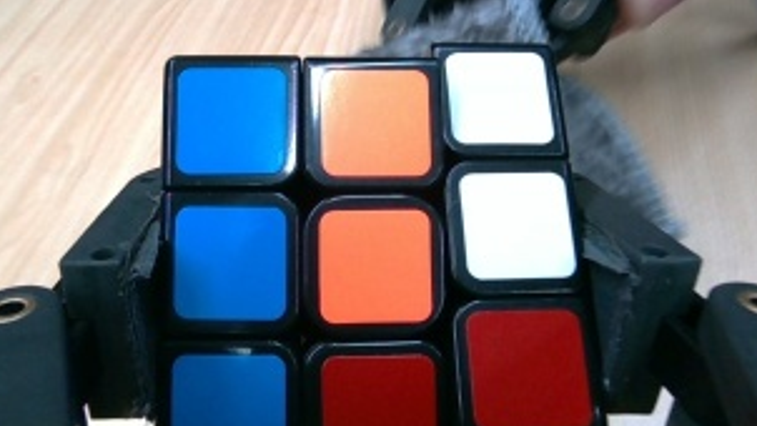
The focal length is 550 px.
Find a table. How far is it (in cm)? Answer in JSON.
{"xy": [36, 78], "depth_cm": 36.8}
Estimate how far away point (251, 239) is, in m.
0.082
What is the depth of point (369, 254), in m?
0.082
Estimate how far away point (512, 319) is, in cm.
7.9
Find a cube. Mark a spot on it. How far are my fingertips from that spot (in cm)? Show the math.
Where the fingertips would meet: pixel (367, 225), depth ≈ 11.2 cm
Cube: pixel (372, 266), depth ≈ 8.1 cm
Ahead = object depth - fingertip depth = 8.1 - 11.2 = -3.1 cm
Right of the fingertips ≈ -0.2 cm
Down from the fingertips ≈ 0.6 cm
Straight-line distance = √(ahead² + right² + down²) = √((-3.1)² + (-0.2)² + 0.6²) = 3.2 cm
